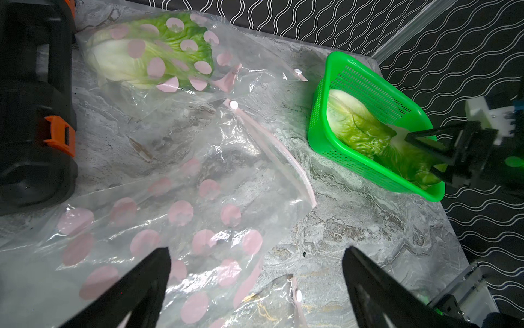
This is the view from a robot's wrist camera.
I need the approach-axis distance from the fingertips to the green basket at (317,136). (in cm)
It's 31.1 cm.
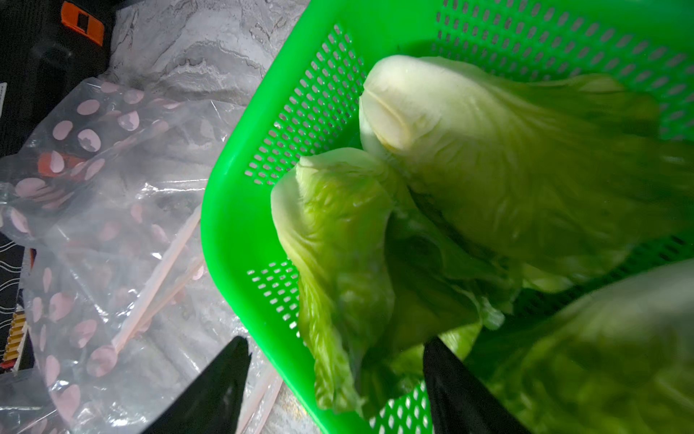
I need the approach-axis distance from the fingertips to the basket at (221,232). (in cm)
It's 9.2 cm.
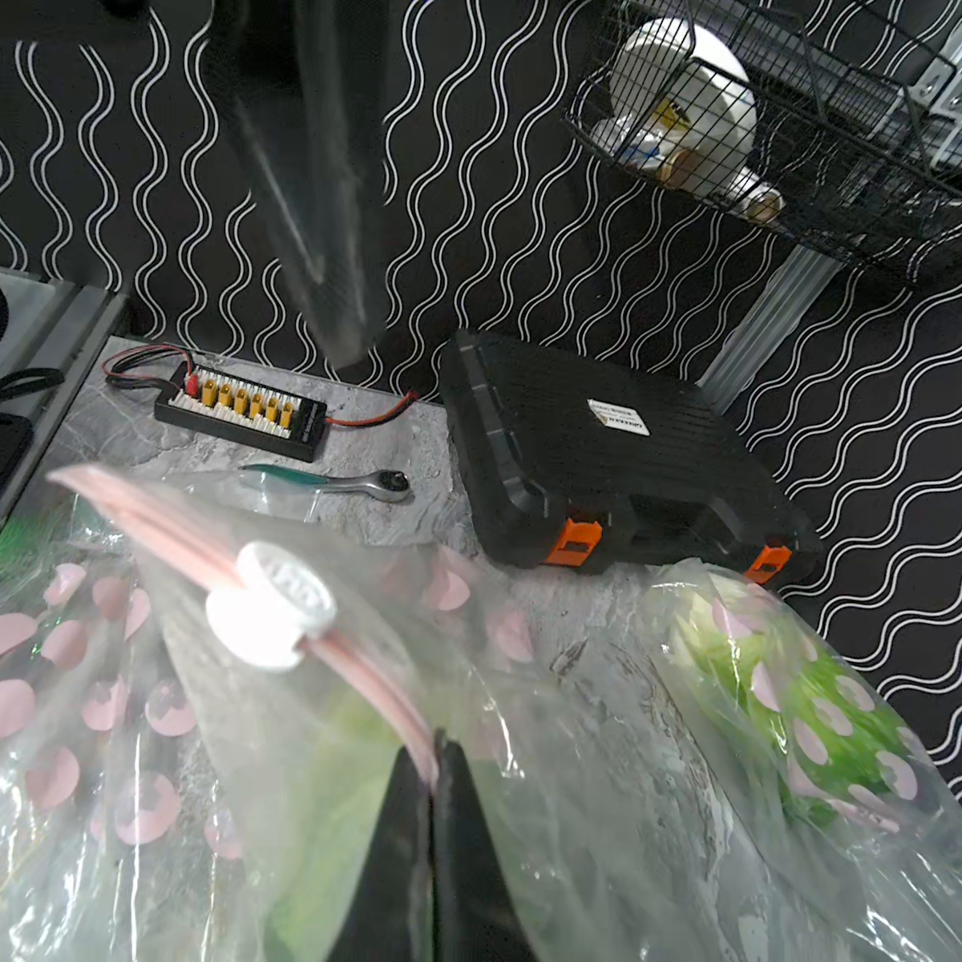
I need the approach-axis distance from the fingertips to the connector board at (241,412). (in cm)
It's 38.2 cm.
